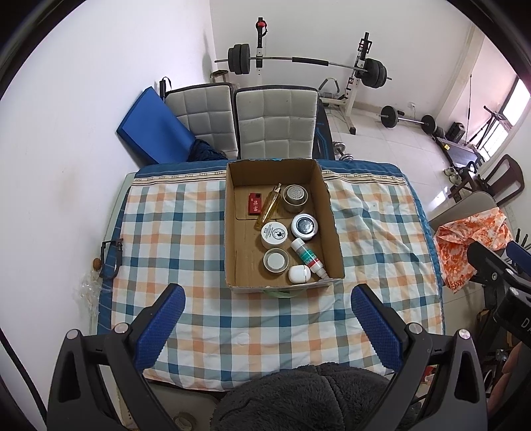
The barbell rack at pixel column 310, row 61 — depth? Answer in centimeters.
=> Depth: 166.1 cm.
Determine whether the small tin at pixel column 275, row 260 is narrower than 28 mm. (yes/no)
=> no
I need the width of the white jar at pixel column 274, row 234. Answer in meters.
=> 0.072 m, roughly.
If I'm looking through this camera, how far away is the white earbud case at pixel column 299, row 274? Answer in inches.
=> About 19.9 in from the camera.
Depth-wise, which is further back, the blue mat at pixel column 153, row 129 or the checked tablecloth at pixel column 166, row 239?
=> I think the blue mat.
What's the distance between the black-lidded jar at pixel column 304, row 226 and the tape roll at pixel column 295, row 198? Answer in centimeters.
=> Roughly 8.4 cm.
